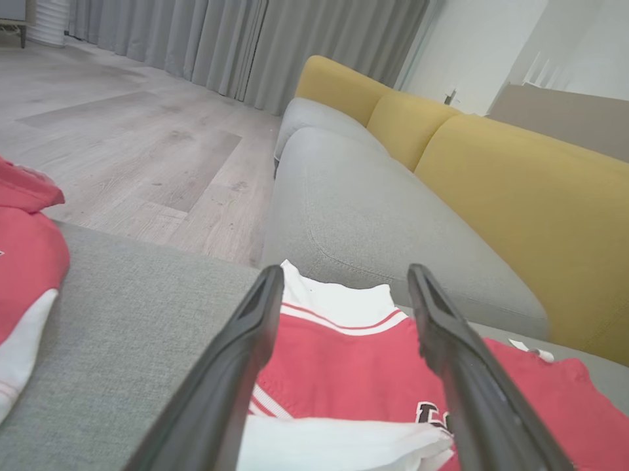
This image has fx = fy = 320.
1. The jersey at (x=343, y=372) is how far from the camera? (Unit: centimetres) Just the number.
23
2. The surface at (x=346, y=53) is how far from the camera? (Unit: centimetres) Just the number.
321
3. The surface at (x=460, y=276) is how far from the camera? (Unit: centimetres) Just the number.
56
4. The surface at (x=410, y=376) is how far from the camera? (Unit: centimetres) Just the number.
24
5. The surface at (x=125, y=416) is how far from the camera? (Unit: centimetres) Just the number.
16
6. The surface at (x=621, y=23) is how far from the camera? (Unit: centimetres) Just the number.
130
